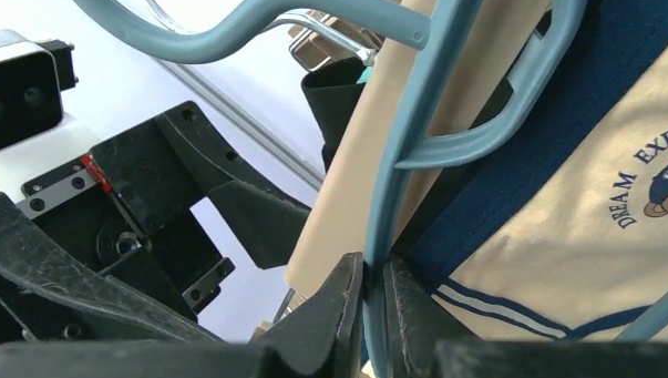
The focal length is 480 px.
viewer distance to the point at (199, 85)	983 mm
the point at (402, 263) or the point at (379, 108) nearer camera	the point at (379, 108)
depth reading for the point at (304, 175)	1107 mm
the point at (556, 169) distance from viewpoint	115 mm
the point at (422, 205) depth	126 mm
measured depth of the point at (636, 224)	122 mm
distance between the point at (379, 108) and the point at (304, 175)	1001 mm
